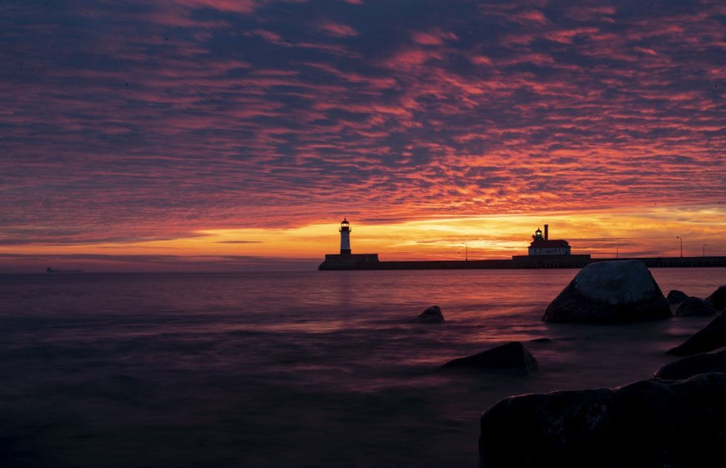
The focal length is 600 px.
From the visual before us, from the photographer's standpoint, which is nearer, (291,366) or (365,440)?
(365,440)

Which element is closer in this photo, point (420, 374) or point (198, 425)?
point (198, 425)

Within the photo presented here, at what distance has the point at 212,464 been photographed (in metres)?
4.91

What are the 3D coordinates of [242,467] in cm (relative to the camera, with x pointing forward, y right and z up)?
(484, -97, -188)

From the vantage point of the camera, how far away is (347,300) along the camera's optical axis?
3114cm

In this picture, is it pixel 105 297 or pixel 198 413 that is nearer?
pixel 198 413

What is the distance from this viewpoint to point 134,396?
760 centimetres

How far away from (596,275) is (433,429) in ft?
32.3

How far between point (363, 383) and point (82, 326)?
12723mm

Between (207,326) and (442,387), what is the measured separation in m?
11.4

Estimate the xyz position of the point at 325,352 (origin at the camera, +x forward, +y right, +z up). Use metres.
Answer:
(11.42, -0.71, -2.26)

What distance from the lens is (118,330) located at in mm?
16578

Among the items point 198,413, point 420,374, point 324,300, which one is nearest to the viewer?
point 198,413

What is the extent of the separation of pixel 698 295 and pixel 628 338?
24671 mm

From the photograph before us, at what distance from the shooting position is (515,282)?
5869 centimetres

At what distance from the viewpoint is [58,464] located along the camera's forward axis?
16.4 ft

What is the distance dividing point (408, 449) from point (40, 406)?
4703 millimetres

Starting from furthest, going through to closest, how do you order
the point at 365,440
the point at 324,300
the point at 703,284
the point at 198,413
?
the point at 703,284 → the point at 324,300 → the point at 198,413 → the point at 365,440

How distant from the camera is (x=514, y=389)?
7.30 metres

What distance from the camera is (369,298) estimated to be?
110 ft

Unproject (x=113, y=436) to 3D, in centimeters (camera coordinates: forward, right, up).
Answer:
(573, -238, -194)

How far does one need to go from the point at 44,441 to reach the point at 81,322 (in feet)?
49.0

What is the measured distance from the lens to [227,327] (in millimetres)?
17141
